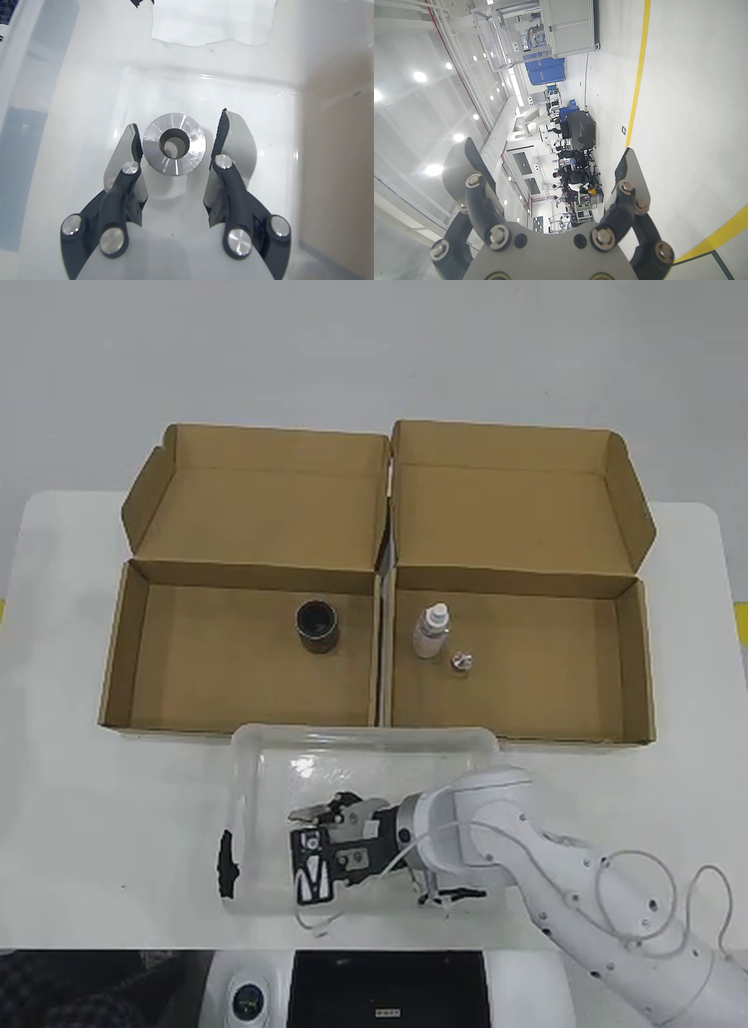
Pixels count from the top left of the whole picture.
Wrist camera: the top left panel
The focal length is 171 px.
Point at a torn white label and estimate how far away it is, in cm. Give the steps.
Pixel: (210, 7)
Edges: (154, 1), (272, 17)
Apparent size = √((272 - 154)² + (17 - 1)²) = 119 px
Actual size ≈ 7.0 cm
Depth = focal length · actual size / apparent size = 171 · 7.0 / 119 = 10.1 cm
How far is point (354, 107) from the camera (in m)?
0.107
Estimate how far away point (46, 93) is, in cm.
7.9
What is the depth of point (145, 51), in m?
0.144
